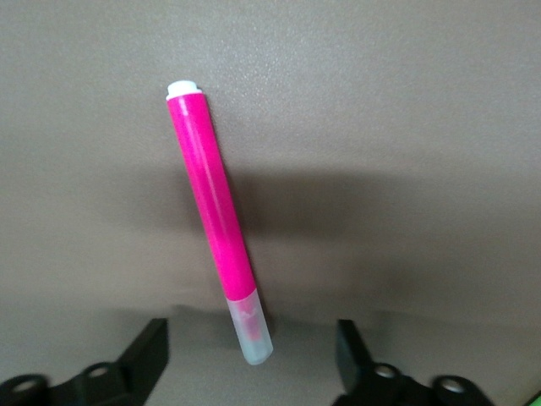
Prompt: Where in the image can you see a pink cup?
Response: No pink cup visible

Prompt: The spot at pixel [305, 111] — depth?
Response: Roughly 14.1 centimeters

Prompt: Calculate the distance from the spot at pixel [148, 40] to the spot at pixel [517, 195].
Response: Roughly 17.5 centimeters

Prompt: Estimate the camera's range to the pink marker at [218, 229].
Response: Roughly 14.4 centimeters

